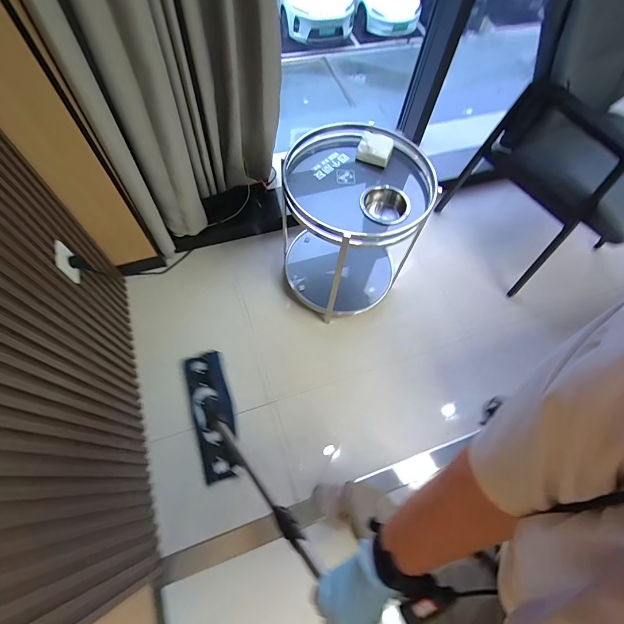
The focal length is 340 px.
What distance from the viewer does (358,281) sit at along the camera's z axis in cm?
131.0

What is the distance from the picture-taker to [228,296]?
1442 mm

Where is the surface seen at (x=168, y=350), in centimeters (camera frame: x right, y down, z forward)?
(-57.4, 15.3, 136.9)

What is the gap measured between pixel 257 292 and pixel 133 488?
0.80 meters

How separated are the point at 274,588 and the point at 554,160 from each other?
5.201 ft

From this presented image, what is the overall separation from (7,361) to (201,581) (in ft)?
2.73

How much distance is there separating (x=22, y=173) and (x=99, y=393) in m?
0.59

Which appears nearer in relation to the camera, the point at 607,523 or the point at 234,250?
the point at 607,523

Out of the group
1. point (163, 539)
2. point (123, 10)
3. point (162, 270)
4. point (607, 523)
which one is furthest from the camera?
point (162, 270)

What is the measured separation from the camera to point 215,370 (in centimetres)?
125.4

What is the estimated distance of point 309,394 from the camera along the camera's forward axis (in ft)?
4.13

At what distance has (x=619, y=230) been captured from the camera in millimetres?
1128

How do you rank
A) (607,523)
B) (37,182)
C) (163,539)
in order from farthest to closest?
(163,539)
(37,182)
(607,523)

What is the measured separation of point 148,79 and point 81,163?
29.6 cm

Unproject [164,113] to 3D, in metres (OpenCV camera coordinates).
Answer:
(-0.441, -0.592, 1.018)

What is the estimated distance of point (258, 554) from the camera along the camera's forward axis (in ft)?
3.41

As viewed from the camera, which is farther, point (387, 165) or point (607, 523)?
point (387, 165)

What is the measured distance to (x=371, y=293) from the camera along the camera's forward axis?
1.33 m

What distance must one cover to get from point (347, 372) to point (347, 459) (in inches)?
12.14

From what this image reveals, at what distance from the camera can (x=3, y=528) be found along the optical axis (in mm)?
511

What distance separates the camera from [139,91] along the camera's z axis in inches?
37.06

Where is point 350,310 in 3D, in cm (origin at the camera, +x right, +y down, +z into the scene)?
(15.0, -0.6, 134.4)

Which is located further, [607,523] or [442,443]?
[442,443]
